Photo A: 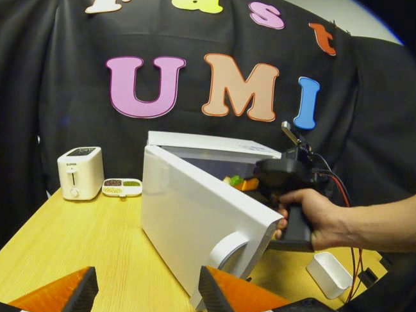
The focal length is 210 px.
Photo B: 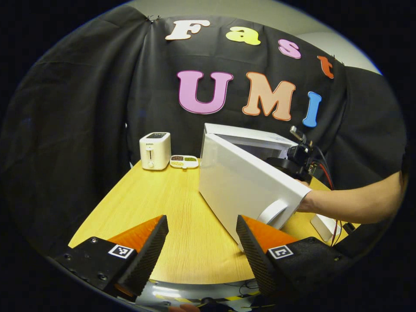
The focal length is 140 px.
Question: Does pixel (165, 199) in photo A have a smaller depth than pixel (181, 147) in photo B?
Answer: yes

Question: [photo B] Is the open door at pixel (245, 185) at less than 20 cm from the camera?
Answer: no

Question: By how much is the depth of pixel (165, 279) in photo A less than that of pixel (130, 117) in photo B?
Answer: 37.4 cm

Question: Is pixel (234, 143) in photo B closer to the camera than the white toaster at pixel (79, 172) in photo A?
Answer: yes

